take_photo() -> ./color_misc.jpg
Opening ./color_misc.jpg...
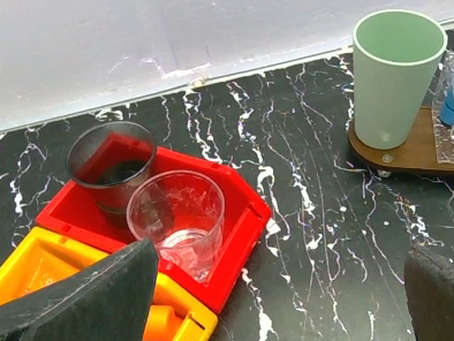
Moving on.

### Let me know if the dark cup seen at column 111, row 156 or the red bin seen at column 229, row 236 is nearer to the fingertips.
The red bin is nearest.

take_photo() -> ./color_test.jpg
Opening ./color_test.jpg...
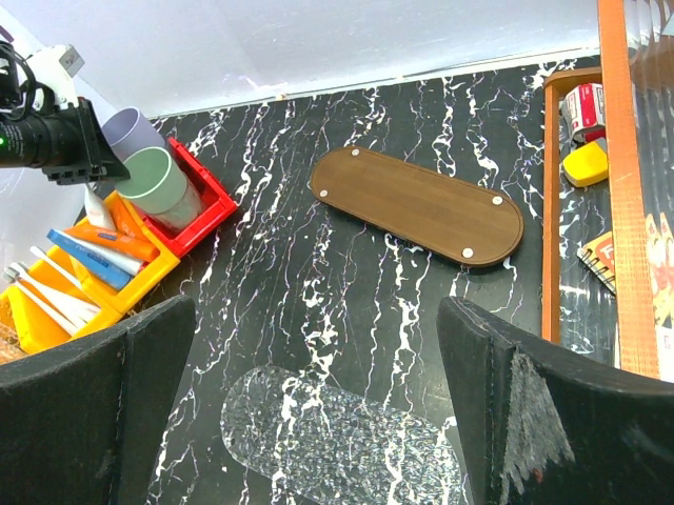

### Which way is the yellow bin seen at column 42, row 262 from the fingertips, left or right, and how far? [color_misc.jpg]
About 8.4in left.

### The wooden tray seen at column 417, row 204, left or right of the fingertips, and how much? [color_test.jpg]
Roughly 4.5in right.

